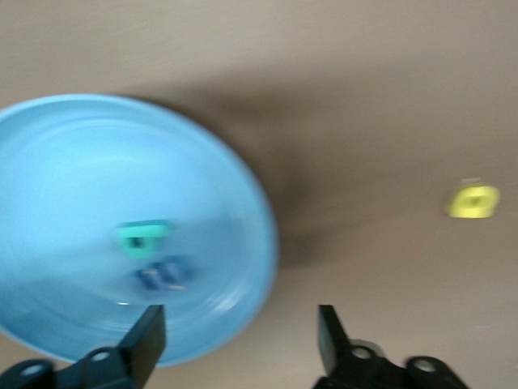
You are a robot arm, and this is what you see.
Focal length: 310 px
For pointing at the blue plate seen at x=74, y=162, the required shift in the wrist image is up.
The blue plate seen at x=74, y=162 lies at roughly 7.3in from the camera.
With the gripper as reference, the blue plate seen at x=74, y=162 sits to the left.
